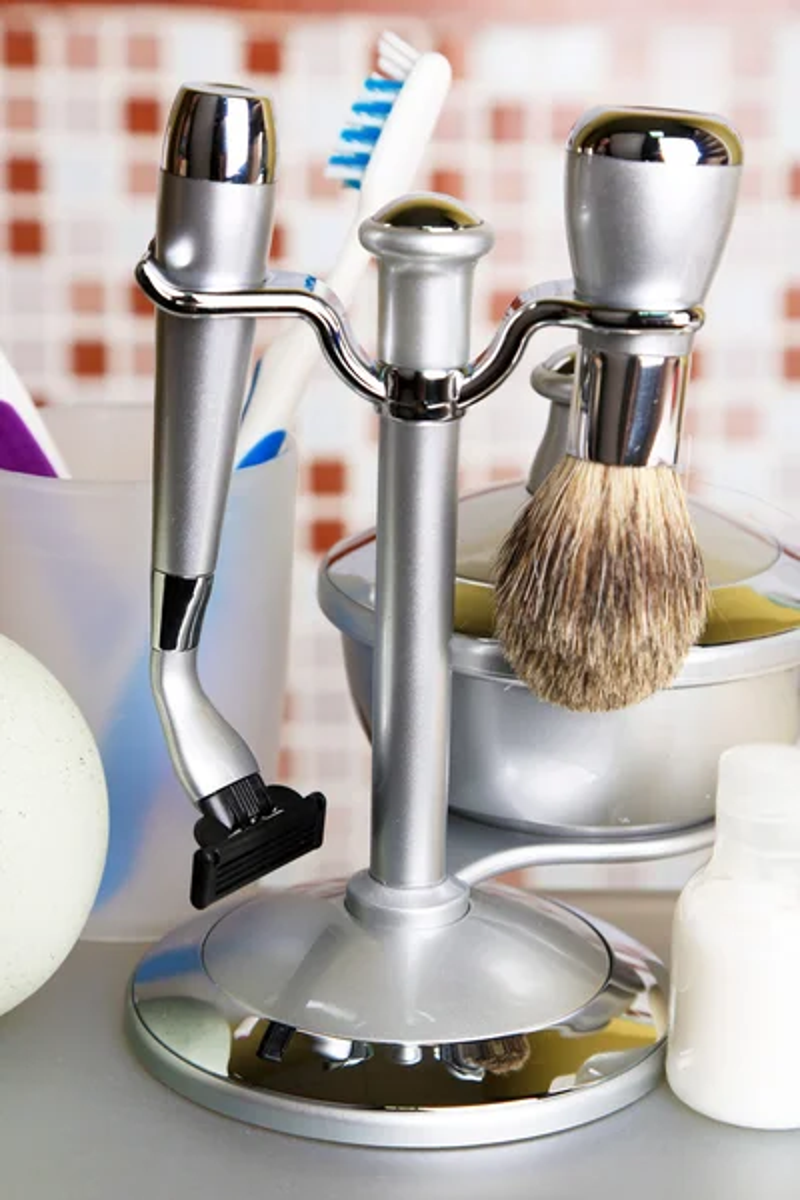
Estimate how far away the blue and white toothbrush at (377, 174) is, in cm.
72.9
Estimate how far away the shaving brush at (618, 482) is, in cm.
65.5
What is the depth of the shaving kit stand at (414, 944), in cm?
67.3
